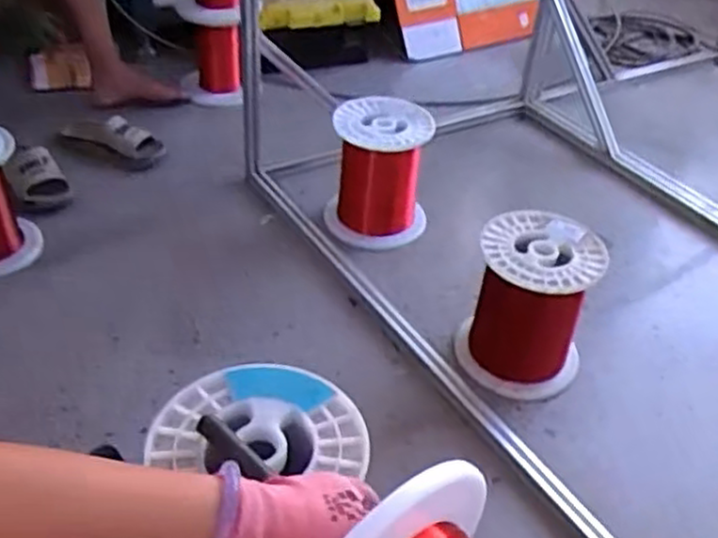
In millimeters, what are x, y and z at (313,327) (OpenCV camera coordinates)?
(-80, 105, 1346)

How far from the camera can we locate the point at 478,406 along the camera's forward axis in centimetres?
113.1

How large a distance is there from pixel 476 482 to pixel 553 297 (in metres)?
0.645

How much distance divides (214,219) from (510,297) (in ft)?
2.422

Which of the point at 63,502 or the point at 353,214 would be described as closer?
the point at 63,502

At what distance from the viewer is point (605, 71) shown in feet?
7.560

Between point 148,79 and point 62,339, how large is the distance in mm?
952

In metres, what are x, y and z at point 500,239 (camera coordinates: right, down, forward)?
(0.220, -0.046, 1.175)

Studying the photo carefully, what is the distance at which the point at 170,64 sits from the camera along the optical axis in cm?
206.3

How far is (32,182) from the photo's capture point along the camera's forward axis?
1535mm

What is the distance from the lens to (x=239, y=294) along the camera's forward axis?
4.766ft

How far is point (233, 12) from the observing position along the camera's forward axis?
174.9 centimetres

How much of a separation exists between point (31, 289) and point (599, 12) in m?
1.917

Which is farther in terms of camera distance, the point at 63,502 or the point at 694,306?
the point at 694,306

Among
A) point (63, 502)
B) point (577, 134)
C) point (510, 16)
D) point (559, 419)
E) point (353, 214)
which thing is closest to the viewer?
point (63, 502)

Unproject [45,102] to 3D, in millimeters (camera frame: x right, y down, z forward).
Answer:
(-830, -442, 2011)

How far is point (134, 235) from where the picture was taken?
1.586 m

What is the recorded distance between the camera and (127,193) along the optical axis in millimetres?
1658

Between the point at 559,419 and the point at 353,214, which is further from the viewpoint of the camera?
the point at 353,214

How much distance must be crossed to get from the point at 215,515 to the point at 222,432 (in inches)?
5.02

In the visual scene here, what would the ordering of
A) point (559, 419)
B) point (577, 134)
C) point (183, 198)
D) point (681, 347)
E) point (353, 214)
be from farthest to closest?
point (577, 134) → point (183, 198) → point (353, 214) → point (681, 347) → point (559, 419)

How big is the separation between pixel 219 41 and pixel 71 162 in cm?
46.7

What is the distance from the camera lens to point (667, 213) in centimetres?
167.0
